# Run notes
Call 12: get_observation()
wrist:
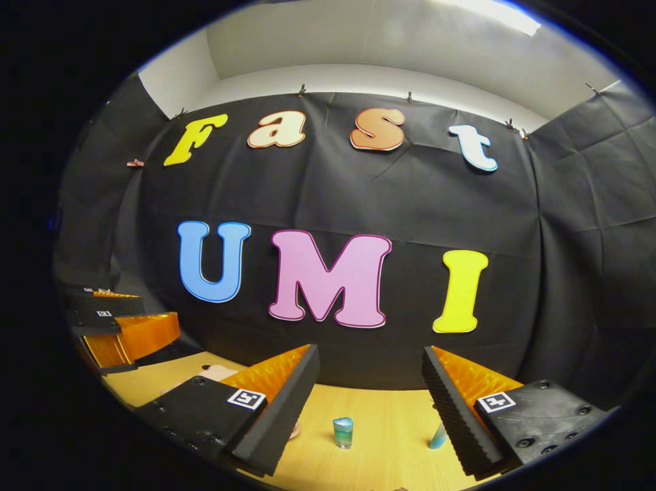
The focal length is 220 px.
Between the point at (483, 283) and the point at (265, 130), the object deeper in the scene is the point at (265, 130).
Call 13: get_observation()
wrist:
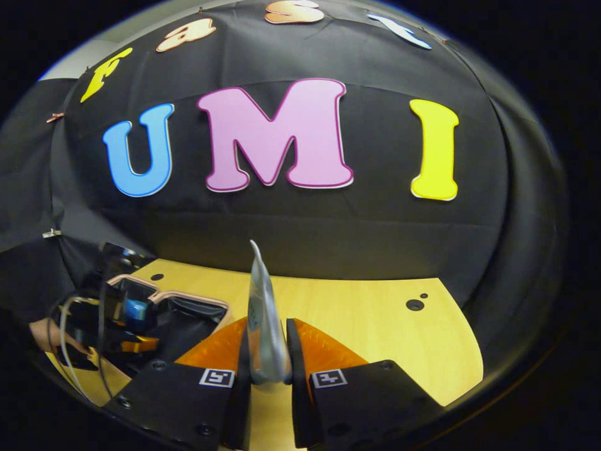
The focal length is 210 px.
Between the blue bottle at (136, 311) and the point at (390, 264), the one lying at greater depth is the point at (390, 264).
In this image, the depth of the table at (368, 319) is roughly 439 millimetres.
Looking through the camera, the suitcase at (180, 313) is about 431 millimetres away.
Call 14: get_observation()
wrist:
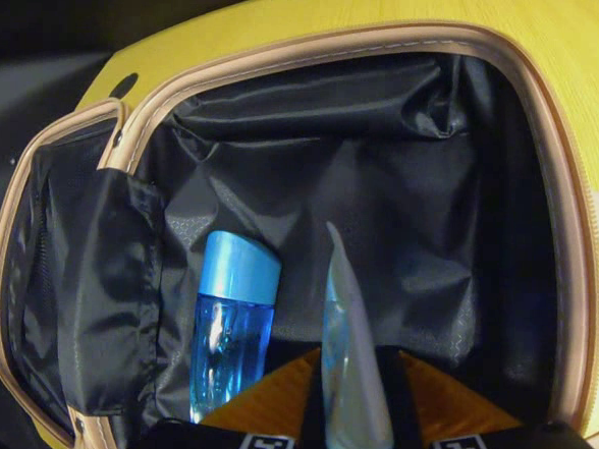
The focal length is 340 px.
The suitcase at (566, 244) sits 80 millimetres from the camera.
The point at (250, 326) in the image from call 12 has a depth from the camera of 673 millimetres.
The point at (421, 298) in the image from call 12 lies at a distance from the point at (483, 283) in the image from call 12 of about 234 millimetres.
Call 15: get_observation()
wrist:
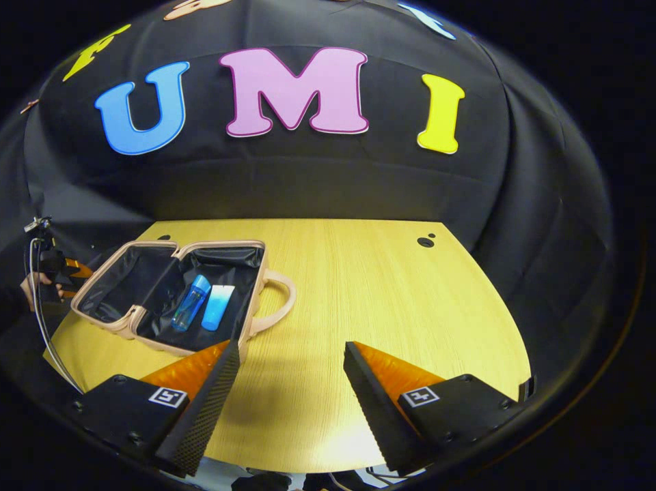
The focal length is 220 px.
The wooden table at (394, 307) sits 447 millimetres from the camera.
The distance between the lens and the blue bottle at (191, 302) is 386 millimetres.
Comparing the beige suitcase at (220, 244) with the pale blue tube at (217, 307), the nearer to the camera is the pale blue tube.
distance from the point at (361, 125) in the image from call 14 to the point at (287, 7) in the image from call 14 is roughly 269 millimetres
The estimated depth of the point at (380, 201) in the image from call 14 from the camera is 185 millimetres.
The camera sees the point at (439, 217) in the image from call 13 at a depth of 480 millimetres.
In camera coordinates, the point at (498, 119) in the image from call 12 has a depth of 788 millimetres.
